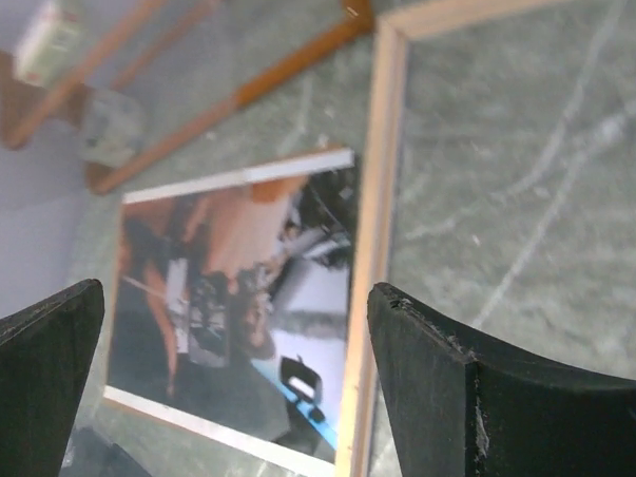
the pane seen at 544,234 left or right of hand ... Right.
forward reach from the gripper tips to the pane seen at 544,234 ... 121 millimetres.
